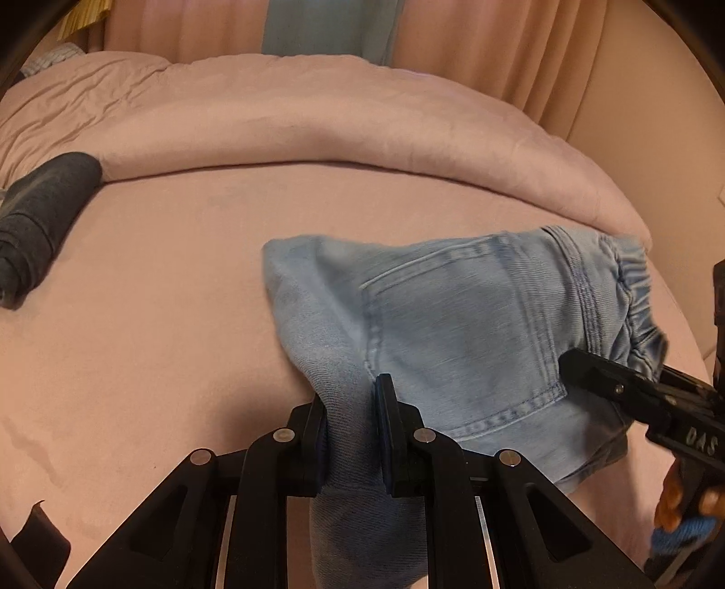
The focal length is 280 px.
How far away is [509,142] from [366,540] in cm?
47.9

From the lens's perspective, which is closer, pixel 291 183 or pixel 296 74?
pixel 291 183

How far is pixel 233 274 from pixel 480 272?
15.6 cm

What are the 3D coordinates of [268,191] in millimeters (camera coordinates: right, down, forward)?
(-93, -117, 249)

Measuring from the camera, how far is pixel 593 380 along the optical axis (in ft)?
0.323

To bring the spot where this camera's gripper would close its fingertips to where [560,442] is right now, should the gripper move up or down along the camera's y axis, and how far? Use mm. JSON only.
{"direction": "down", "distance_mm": 35}

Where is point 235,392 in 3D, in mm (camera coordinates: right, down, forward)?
(-67, 43, 133)

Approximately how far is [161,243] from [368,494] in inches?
9.05

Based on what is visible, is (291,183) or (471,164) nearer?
(291,183)

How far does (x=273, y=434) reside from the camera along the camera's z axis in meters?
0.075

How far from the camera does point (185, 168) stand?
0.875ft

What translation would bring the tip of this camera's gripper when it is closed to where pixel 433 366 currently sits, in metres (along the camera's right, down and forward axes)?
(0.034, -0.008, 0.001)

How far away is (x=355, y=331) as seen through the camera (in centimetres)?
13.8

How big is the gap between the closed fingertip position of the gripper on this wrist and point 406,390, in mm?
21

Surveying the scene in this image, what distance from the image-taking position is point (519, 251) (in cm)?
12.7

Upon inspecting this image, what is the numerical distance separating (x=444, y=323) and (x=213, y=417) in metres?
0.125

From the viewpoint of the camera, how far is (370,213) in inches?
9.89

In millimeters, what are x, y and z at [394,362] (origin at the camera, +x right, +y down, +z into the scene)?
(15, 24, 134)

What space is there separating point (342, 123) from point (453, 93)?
21.23 inches

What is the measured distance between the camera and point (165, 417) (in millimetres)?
114

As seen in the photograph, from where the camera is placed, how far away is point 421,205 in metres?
0.277

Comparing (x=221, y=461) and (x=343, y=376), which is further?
(x=343, y=376)

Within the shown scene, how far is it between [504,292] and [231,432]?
151mm

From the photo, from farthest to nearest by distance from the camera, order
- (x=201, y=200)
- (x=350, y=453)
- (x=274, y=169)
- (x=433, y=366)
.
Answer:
(x=274, y=169), (x=201, y=200), (x=433, y=366), (x=350, y=453)

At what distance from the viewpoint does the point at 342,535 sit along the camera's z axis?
0.082 metres

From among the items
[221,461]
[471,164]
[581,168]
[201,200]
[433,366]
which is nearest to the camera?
[221,461]

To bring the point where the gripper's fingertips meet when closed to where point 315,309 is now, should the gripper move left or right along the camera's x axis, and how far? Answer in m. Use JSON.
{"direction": "left", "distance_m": 0.022}
